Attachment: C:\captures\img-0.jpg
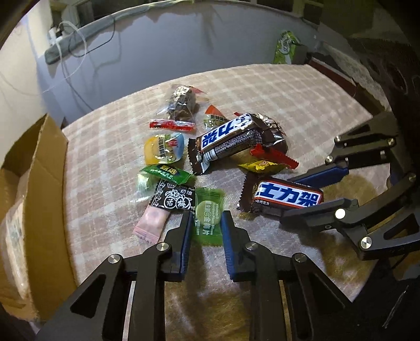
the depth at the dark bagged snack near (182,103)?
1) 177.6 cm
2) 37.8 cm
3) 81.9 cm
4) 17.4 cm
4
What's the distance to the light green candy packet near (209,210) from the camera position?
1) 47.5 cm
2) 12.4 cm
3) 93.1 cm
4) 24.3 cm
2
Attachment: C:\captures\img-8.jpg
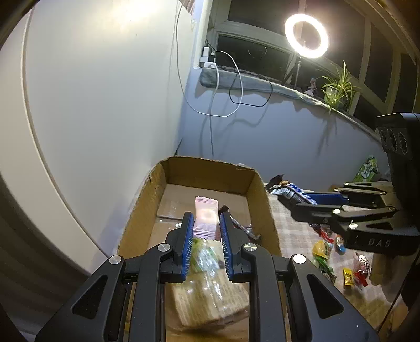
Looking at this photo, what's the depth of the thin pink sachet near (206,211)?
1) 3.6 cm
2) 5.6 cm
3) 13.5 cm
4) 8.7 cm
3
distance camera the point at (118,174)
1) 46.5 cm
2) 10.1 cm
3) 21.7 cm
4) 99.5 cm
3
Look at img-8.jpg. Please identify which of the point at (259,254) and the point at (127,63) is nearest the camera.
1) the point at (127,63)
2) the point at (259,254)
2
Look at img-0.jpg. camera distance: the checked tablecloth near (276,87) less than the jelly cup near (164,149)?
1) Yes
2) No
2
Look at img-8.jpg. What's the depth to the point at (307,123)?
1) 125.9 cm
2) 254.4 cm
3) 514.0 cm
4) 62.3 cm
4
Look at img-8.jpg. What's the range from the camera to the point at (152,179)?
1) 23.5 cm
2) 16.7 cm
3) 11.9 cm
1
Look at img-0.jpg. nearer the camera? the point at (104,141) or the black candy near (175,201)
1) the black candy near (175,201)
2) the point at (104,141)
1
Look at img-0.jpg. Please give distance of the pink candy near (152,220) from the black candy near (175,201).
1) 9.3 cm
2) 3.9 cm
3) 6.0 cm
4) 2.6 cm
4
